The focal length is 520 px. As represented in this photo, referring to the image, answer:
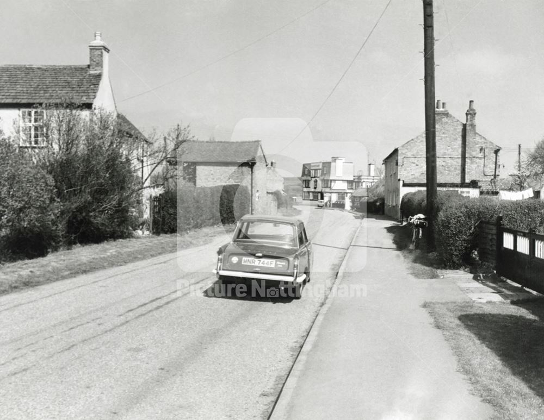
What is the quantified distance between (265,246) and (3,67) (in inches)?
795

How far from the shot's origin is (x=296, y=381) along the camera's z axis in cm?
571

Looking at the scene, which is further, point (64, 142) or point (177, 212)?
point (177, 212)

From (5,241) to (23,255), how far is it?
2.25 feet

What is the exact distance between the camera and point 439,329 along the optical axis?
26.1 ft

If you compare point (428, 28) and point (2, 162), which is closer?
point (2, 162)

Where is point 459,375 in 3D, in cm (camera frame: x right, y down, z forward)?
(210, 186, 580)

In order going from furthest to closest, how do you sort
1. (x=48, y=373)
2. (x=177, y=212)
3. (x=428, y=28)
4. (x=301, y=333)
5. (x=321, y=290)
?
(x=177, y=212)
(x=428, y=28)
(x=321, y=290)
(x=301, y=333)
(x=48, y=373)

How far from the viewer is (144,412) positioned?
4.88 metres

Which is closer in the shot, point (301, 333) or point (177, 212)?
point (301, 333)

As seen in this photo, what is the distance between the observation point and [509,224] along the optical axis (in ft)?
42.1

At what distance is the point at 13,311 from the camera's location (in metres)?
9.11

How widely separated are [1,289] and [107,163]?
328 inches

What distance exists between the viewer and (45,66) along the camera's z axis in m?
24.5

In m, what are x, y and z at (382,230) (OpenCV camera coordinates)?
(6.42, 1.20, 30.12)

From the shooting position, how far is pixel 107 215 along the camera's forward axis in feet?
62.9

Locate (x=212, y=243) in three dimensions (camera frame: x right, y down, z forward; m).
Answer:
(-2.53, 1.45, 22.17)

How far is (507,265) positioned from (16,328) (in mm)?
10414

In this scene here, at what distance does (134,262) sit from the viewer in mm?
16297

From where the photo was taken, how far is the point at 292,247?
35.1ft

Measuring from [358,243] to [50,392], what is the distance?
18307 mm

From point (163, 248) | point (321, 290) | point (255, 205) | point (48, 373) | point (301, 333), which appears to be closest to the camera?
point (48, 373)

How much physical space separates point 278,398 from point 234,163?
3898 centimetres
